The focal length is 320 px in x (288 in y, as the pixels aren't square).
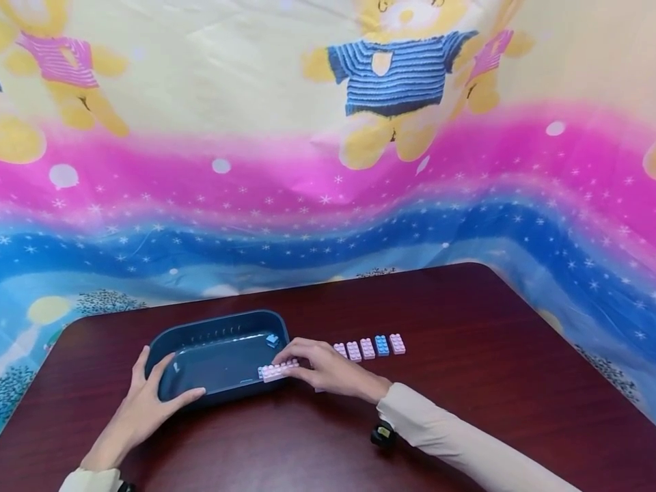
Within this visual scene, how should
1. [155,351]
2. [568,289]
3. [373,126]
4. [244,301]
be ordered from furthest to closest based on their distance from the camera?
[244,301], [568,289], [155,351], [373,126]

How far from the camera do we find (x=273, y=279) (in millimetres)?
731

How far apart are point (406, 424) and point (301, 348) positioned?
0.171 metres

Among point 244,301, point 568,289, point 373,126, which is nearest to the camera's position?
point 373,126

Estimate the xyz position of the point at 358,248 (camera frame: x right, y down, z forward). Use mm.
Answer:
(64, 6, 694)

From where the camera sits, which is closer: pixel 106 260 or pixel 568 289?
pixel 106 260

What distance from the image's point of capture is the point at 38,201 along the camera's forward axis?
466mm

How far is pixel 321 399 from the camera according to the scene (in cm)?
54.0

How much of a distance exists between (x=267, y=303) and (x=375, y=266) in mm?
280

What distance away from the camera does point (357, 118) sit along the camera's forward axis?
478 millimetres

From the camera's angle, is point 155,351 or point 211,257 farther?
point 211,257

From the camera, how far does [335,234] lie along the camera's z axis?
62.9 cm

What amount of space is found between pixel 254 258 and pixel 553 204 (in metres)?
0.611

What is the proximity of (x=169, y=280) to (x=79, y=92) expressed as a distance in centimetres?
39.5

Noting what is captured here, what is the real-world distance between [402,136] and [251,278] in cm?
44.8

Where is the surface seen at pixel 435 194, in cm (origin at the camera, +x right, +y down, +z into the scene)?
(22.5, -12.0, 68.8)

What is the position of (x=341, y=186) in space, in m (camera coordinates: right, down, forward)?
(0.022, -0.111, 0.538)

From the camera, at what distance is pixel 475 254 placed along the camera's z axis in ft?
2.744

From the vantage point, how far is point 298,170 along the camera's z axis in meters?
0.505

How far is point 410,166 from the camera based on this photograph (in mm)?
565

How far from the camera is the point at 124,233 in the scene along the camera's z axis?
1.843 ft

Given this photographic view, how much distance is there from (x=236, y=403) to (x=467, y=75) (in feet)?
2.226

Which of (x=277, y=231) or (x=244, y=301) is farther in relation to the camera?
(x=244, y=301)
